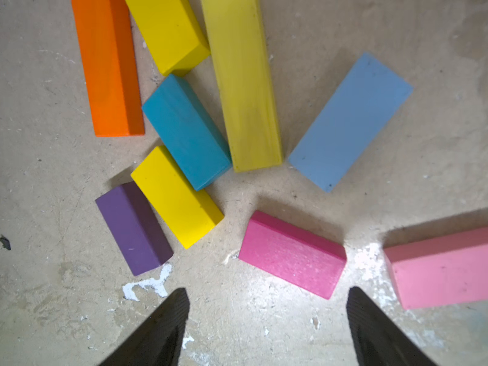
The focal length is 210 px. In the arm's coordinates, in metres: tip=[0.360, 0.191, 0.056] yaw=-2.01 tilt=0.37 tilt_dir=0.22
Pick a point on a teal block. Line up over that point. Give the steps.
Teal block: at (187, 133)
Where the gripper would land: (278, 262)
Offset right in the image ~ -0.056 m
Offset up in the image ~ 0.071 m
Image right, in the arm's axes = (cos(yaw), sin(yaw)) = (cos(-2.01), sin(-2.01)) = (-0.425, -0.905)
Image up, in the arm's axes = (-sin(yaw), cos(yaw)) = (0.905, -0.425)
Move = offset right * image right + offset up * image up = -0.056 * (-0.425, -0.905) + 0.071 * (0.905, -0.425) = (0.088, 0.021) m
Target = tip + move = (0.360, 0.191) + (0.088, 0.021) = (0.448, 0.212) m
Length of the move = sqrt(0.088**2 + 0.021**2) = 0.090 m
Already lined up (within 0.02 m)? 0.090 >= 0.02, so no
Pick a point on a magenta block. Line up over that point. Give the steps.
Magenta block: at (291, 253)
Where the gripper would land: (278, 262)
Offset right in the image ~ 0.008 m
Offset up in the image ~ 0.006 m
Image right, in the arm's axes = (cos(yaw), sin(yaw)) = (cos(-2.01), sin(-2.01)) = (-0.425, -0.905)
Image up, in the arm's axes = (-sin(yaw), cos(yaw)) = (0.905, -0.425)
Move = offset right * image right + offset up * image up = 0.008 * (-0.425, -0.905) + 0.006 * (0.905, -0.425) = (0.002, -0.010) m
Target = tip + move = (0.360, 0.191) + (0.002, -0.010) = (0.362, 0.181) m
Length of the move = sqrt(0.002**2 + (-0.010)**2) = 0.010 m
Already lined up (within 0.02 m)? 0.010 < 0.02, so yes
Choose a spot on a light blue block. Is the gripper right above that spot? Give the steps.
Light blue block: at (350, 123)
Where the gripper would land: (278, 262)
Offset right in the image ~ 0.036 m
Offset up in the image ~ 0.076 m
Image right, in the arm's axes = (cos(yaw), sin(yaw)) = (cos(-2.01), sin(-2.01)) = (-0.425, -0.905)
Image up, in the arm's axes = (-sin(yaw), cos(yaw)) = (0.905, -0.425)
Move = offset right * image right + offset up * image up = 0.036 * (-0.425, -0.905) + 0.076 * (0.905, -0.425) = (0.053, -0.065) m
Target = tip + move = (0.360, 0.191) + (0.053, -0.065) = (0.413, 0.126) m
Length of the move = sqrt(0.053**2 + (-0.065)**2) = 0.084 m
Lined up (within 0.02 m)? 0.084 >= 0.02, so no
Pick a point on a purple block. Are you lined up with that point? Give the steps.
Purple block: at (132, 228)
Where the gripper would land: (278, 262)
Offset right in the image ~ -0.104 m
Offset up in the image ~ 0.011 m
Image right, in the arm's axes = (cos(yaw), sin(yaw)) = (cos(-2.01), sin(-2.01)) = (-0.425, -0.905)
Image up, in the arm's axes = (-sin(yaw), cos(yaw)) = (0.905, -0.425)
Move = offset right * image right + offset up * image up = -0.104 * (-0.425, -0.905) + 0.011 * (0.905, -0.425) = (0.054, 0.089) m
Target = tip + move = (0.360, 0.191) + (0.054, 0.089) = (0.414, 0.280) m
Length of the move = sqrt(0.054**2 + 0.089**2) = 0.104 m
Lined up (within 0.02 m)? 0.104 >= 0.02, so no
